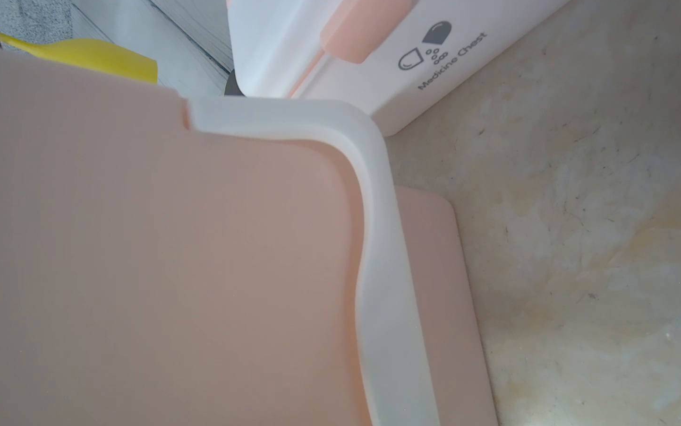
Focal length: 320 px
The spot at x=226, y=108 — depth?
A) 21.2 cm B) 11.5 cm
-> B)
Estimate how far the spot at x=178, y=175 lies from the spot at x=285, y=332 in the physical scene.
A) 1.4 cm B) 0.7 cm C) 6.0 cm D) 2.9 cm
-> C)
Depth reading at the spot at x=285, y=332?
A) 20.8 cm B) 11.3 cm
-> B)
The spot at x=42, y=92 and the spot at x=242, y=72: which is further from the camera?
A) the spot at x=42, y=92 B) the spot at x=242, y=72
-> B)
i need the depth for the spot at x=267, y=279
A) 24.9 cm B) 5.2 cm C) 11.4 cm
-> C)
The spot at x=301, y=142 — depth?
A) 13.1 cm B) 24.6 cm
-> A)
Tell me how far into the scene the spot at x=178, y=175 sits, measured from the camera.
A) 5.8 cm B) 33.8 cm C) 10.5 cm D) 18.8 cm
-> C)
Tell me how far it is between the spot at x=267, y=279 and the spot at x=226, y=108.
A) 5.7 cm B) 4.0 cm
-> A)
